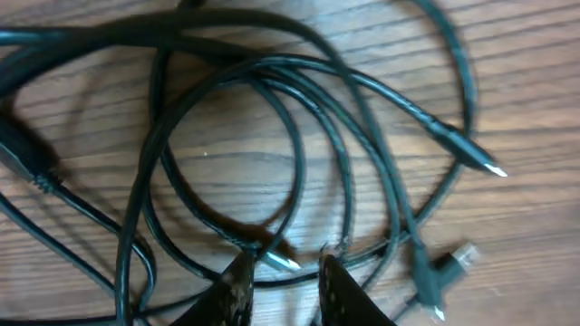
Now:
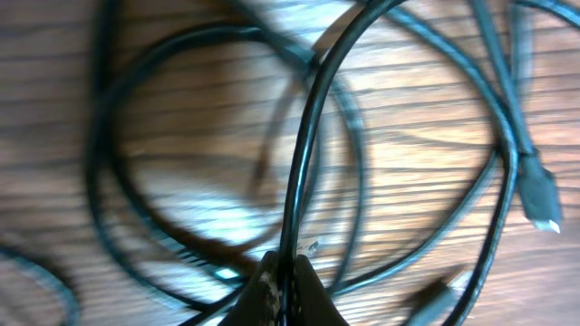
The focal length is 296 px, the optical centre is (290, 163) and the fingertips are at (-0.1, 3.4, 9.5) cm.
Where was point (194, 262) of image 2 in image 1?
[231, 241]
